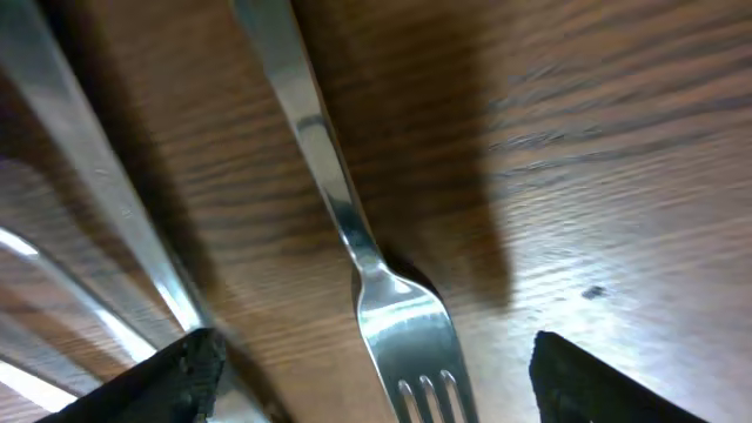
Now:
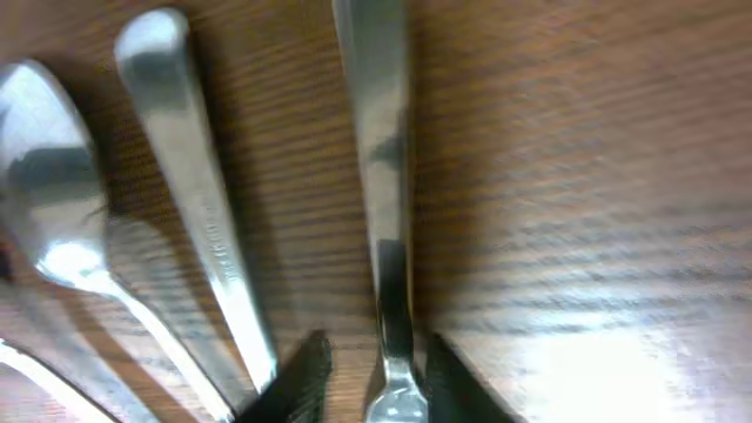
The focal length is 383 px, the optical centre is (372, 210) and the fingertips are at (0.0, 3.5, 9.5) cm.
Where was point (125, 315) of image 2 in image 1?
[16, 264]
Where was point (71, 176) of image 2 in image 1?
out of view
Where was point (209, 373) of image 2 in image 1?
[117, 308]
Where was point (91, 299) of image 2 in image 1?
out of view
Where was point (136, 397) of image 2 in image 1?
[50, 346]
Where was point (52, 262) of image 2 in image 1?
out of view
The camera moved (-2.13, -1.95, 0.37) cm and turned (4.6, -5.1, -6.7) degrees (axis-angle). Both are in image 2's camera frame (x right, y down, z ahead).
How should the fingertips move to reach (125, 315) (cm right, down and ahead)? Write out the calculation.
In image 1: (16, 264)
Lens distortion: small
With the camera's turn undone = (16, 264) rotated by (-4.6, 5.1, 6.7) degrees = (67, 253)
Disparity in y = 253 - 315 = -62 px
Pixels from centre = 253 - 210 = 43 px
Depth = (focal length · move down - pixels from centre · move ahead) / disparity = (383 · (-1.95) - 43 · 0.37) / (-62) = (-746.85 - 15.91) / (-62) = -762.76 / (-62) = 12.3 cm
Right of the camera ≈ -8.1 cm
Down from the camera ≈ 3.4 cm
From the fingertips = (right, down, depth) - fingertips = (-8.1, 3.4, 12.3) - (0.0, 3.5, 9.5) = (-8.1, -0.1, 2.8) cm
Is that point where the fingertips would close? no
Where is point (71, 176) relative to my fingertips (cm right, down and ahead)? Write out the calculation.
In image 1: out of view, so can't triangulate
Depth ≈ 10.4 cm
Right of the camera = (x - centre x) · depth / focal length = (71 - 372) · 10.4 / 383 = -8.2 cm
Down from the camera = (y - centre y) · depth / focal length = (176 - 210) · 10.4 / 383 = -0.9 cm
From the fingertips = (right, down, depth) - fingertips = (-8.2, -0.9, 10.4) - (0.0, 3.5, 9.5) = (-8.2, -4.4, 0.9) cm
Is that point where the fingertips would close? no
